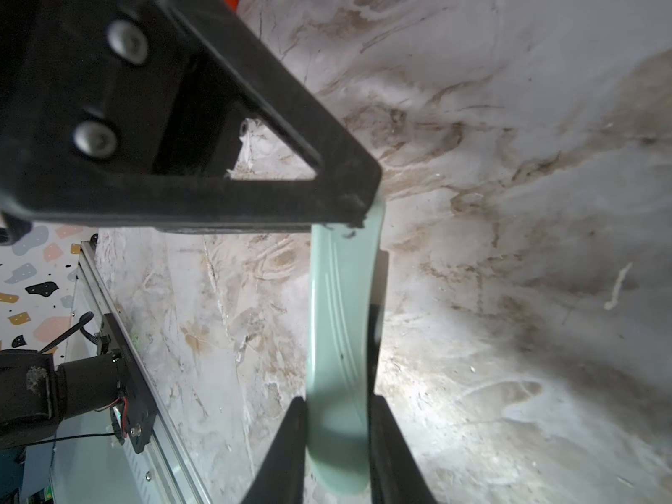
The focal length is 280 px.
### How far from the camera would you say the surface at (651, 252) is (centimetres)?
~10.1 centimetres

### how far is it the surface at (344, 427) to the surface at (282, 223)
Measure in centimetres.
~6.1 centimetres

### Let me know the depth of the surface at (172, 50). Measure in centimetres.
~7.1 centimetres

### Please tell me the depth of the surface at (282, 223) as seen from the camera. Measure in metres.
~0.070 metres

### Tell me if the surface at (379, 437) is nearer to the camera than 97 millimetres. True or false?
true

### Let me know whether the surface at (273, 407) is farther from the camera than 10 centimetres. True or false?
true

